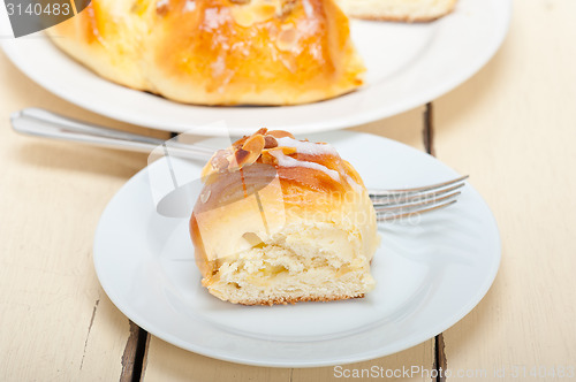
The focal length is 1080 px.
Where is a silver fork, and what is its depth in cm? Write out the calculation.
Location: (204, 153)
Edges: (10, 119), (449, 205)
Apparent size = √((449 − 10)² + (205 − 119)²) = 447 px
Physical size ≈ 18.8 cm
Depth = focal length × physical size ÷ apparent size = 1080 × 18.8 ÷ 447 = 45.4 cm
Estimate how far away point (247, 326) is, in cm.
38.0
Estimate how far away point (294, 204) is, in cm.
38.0
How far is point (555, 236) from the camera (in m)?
0.440
